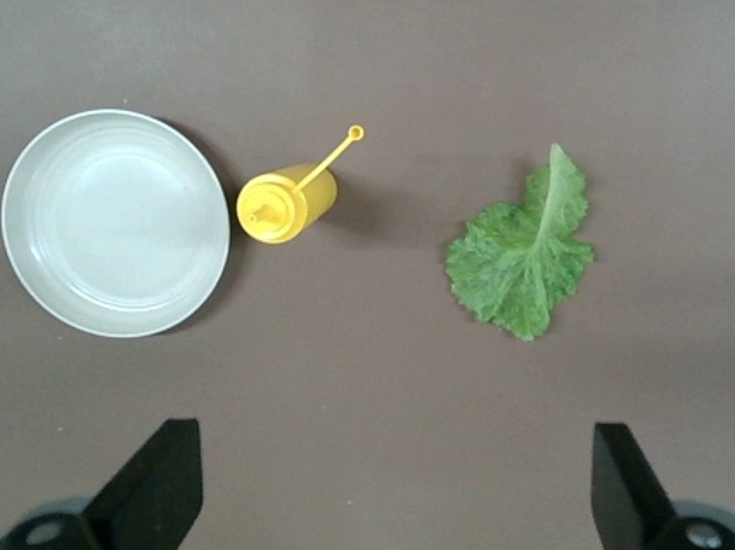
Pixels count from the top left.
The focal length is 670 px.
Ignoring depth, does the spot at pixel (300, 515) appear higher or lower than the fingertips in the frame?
In the frame, the spot at pixel (300, 515) appears lower than the fingertips.
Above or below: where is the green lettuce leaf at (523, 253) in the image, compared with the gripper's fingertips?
The green lettuce leaf at (523, 253) appears above the gripper's fingertips in the image.
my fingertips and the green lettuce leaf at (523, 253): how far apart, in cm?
The green lettuce leaf at (523, 253) is 41.6cm away.
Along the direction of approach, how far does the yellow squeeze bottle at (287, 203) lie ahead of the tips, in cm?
27.8cm or so.
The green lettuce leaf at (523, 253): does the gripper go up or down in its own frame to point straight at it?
Move the gripper down.
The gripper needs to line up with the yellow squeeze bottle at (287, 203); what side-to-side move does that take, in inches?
My estimate is 3.5in left.
